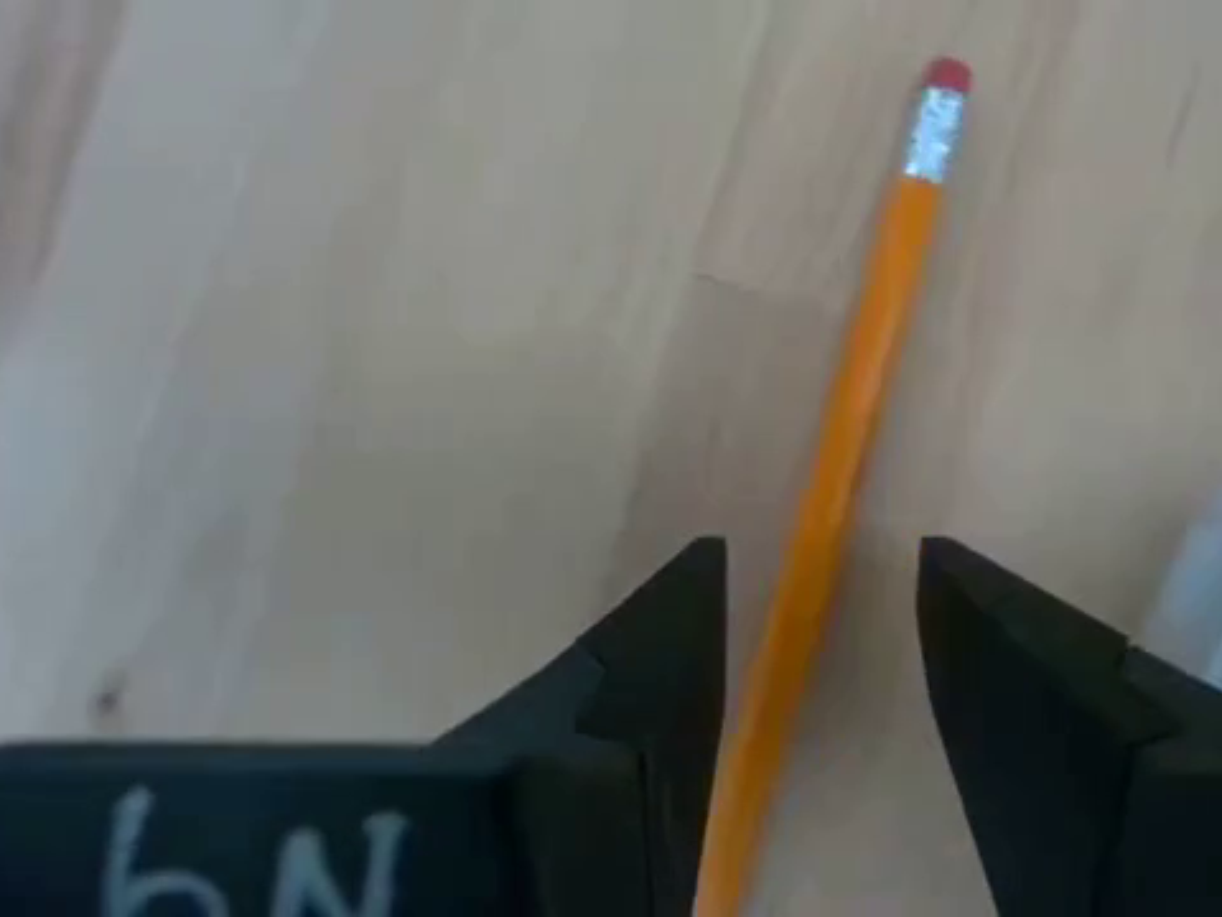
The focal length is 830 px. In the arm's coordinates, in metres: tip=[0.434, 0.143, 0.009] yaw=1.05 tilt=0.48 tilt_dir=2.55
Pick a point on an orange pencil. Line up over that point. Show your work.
Orange pencil: pixel (846, 485)
Going straight down, the gripper lands at: (806, 600)
Error right in the image ≈ 0.006 m
Error up in the image ≈ 0.016 m
Image right, in the arm's axes = (cos(yaw), sin(yaw)) = (cos(1.05), sin(1.05)) = (0.498, 0.867)
Image up, in the arm's axes = (-sin(yaw), cos(yaw)) = (-0.867, 0.498)
Move = error right · image right + error up · image up = 0.006 · (0.498, 0.867) + 0.016 · (-0.867, 0.498) = (-0.011, 0.013) m
Target = tip + move = (0.434, 0.143) + (-0.011, 0.013) = (0.423, 0.156) m
Distance to move = √((-0.011)² + 0.013²) = 0.017 m
Lined up before moving (within 0.02 m)? 0.017 < 0.02, so yes
